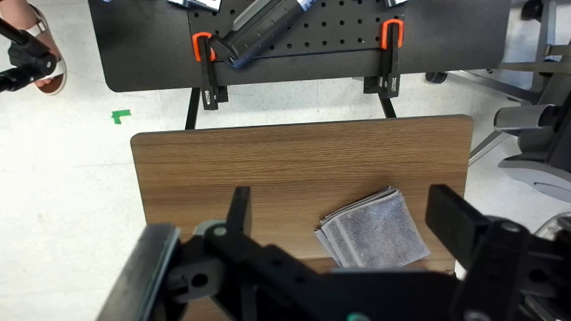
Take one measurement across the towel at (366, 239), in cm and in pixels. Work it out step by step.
Physical span ~ 18.0 cm
Opposite edges: (331, 256), (412, 218)
Span in pixels = sqrt((412 - 331)**2 + (256 - 218)**2) = 89 px
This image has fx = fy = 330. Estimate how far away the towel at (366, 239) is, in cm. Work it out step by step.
Depth = focal length * physical span / span in pixels = 330 * 18.0 / 89 = 66.7 cm
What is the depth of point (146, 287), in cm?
8.6
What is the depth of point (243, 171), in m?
0.636
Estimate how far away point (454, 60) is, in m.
0.515
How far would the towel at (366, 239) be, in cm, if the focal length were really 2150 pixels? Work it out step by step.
Depth = focal length * physical span / span in pixels = 2150 * 18.0 / 89 = 434.8 cm
